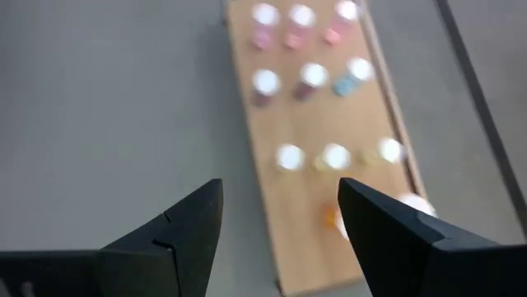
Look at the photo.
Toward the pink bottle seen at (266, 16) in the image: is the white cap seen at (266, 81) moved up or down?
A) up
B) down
A
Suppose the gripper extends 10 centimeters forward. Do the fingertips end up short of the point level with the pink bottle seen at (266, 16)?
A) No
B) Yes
B
